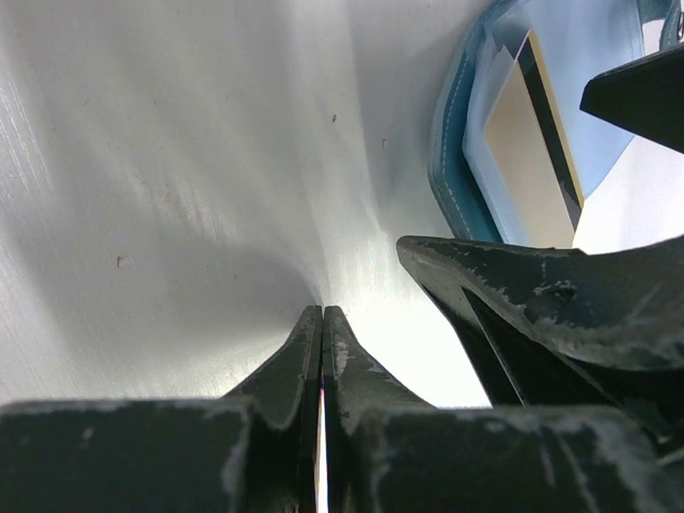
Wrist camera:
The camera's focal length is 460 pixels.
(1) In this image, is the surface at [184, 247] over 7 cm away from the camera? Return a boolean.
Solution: True
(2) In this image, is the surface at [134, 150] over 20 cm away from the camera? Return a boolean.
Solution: False
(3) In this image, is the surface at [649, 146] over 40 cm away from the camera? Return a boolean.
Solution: False
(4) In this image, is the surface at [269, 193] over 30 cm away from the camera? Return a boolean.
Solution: False
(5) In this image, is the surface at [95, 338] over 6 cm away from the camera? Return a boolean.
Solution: True
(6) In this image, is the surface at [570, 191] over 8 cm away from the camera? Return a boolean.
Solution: True
